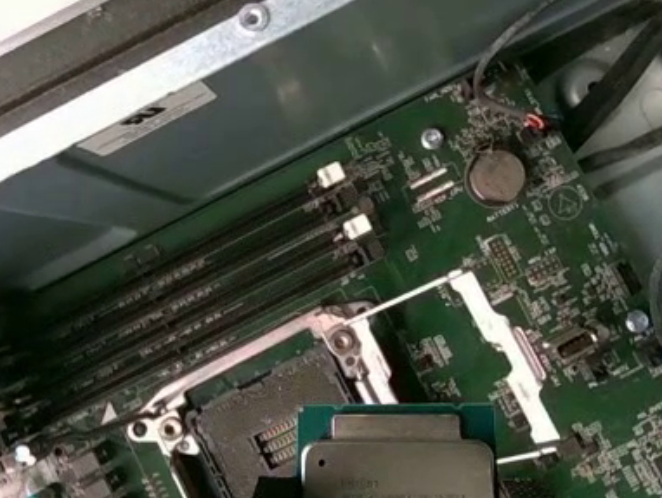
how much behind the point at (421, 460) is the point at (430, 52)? 61 millimeters.
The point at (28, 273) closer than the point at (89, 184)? No.
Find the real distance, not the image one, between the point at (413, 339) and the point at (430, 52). 105 millimeters.
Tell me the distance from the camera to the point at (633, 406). 250 millimeters.
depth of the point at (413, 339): 255 millimeters.
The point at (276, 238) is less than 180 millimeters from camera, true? No.
